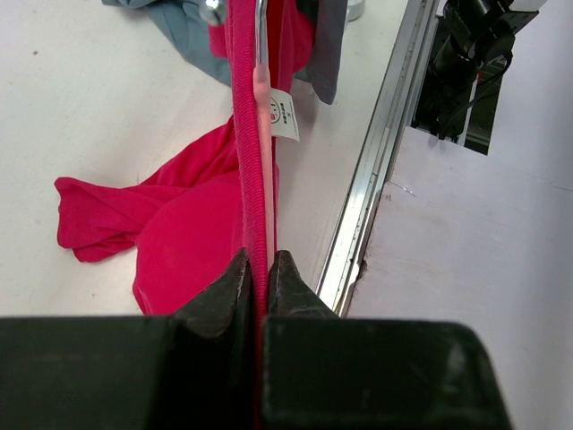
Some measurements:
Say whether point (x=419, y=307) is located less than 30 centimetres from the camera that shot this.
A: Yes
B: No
B
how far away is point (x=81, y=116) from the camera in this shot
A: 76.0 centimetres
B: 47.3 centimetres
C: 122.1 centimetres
B
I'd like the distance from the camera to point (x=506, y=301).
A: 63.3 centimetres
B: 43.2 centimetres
B
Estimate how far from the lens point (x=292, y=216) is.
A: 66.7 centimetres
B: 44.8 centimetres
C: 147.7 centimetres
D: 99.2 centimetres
B
